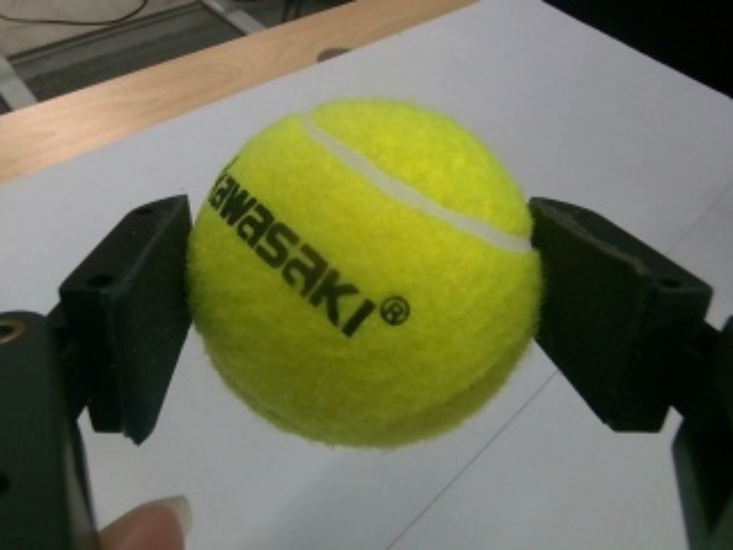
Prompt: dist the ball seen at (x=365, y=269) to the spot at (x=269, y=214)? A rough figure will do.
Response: Approximately 0.02 metres.

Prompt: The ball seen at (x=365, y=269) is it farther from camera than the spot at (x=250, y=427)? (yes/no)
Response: No.

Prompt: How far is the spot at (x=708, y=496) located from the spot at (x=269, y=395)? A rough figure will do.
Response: Approximately 0.07 metres.

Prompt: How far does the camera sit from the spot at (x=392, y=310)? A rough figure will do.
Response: Approximately 0.08 metres.

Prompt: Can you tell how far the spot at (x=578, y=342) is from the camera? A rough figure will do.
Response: Approximately 0.09 metres.

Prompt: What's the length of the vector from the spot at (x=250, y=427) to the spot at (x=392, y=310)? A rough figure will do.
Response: Approximately 0.17 metres.

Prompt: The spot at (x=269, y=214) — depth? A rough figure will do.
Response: Approximately 0.09 metres.

